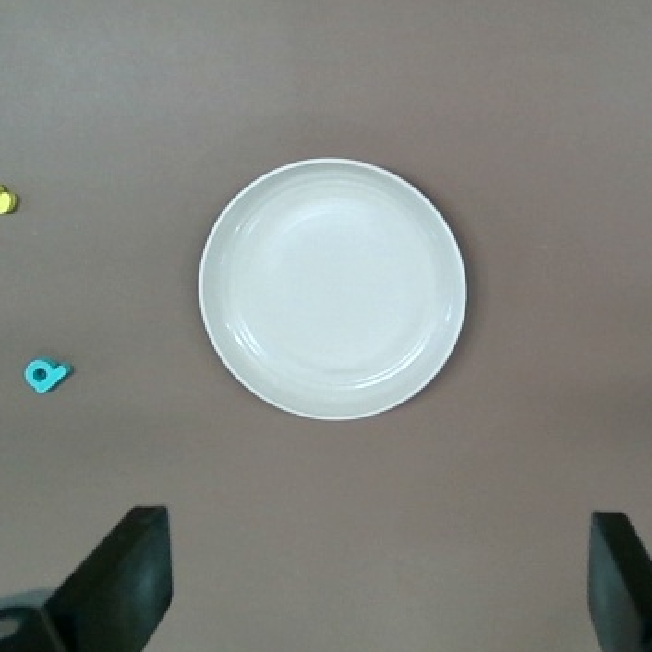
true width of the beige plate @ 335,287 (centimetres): 20
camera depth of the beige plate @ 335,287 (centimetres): 55
